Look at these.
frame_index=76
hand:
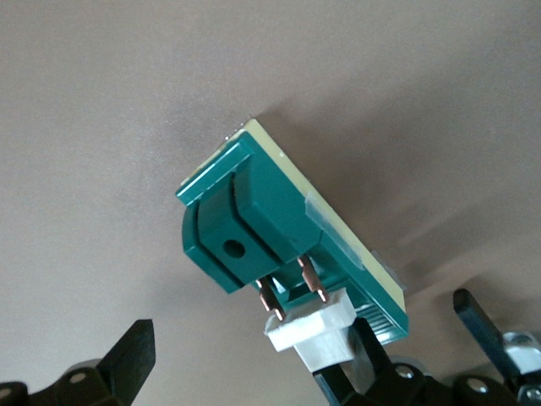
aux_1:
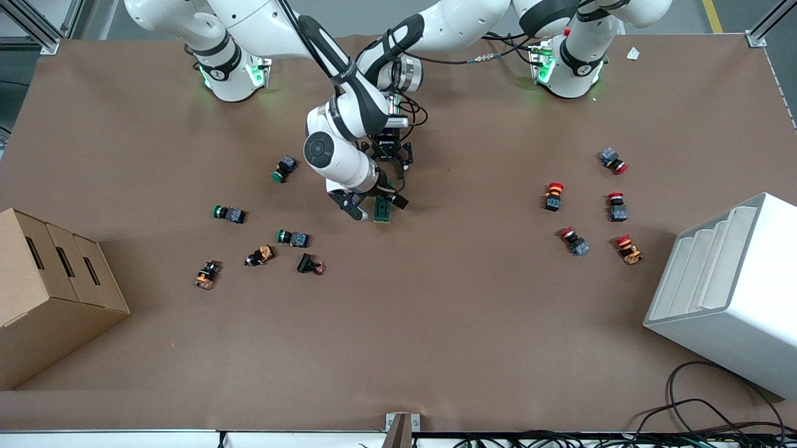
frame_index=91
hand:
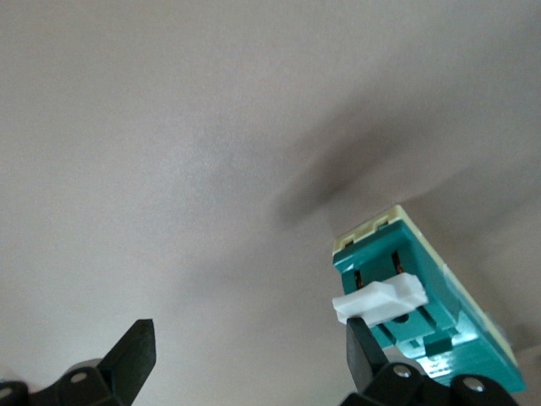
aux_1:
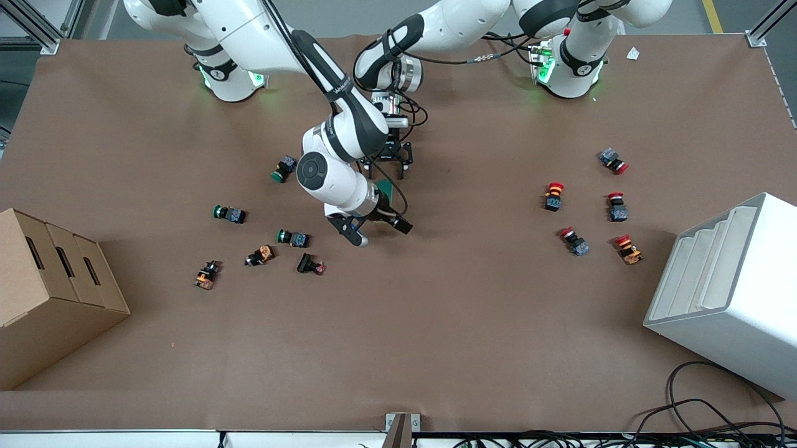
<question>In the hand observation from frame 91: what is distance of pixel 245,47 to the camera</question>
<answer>approx. 16.4 cm</answer>
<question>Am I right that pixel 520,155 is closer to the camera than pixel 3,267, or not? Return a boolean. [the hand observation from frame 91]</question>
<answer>true</answer>
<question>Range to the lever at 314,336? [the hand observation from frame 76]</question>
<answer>approx. 13.6 cm</answer>
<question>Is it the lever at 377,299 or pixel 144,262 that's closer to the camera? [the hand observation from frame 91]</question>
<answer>the lever at 377,299</answer>
